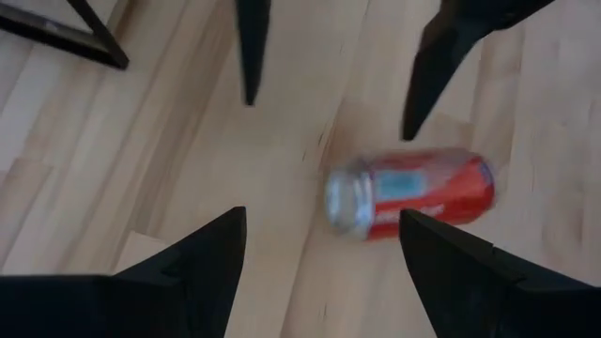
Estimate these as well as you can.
<question>How far away does the point at x=219, y=311 sit from the point where this was shot in cm?</question>
<answer>7.8 cm.</answer>
<question>What's the straight distance from the point at x=437, y=279 over to the point at x=500, y=83 in cm?</question>
<answer>32.3 cm.</answer>
<question>am i right that the point at x=296, y=275 is further from camera than the point at x=437, y=279
(yes/no)</question>
<answer>Yes.</answer>
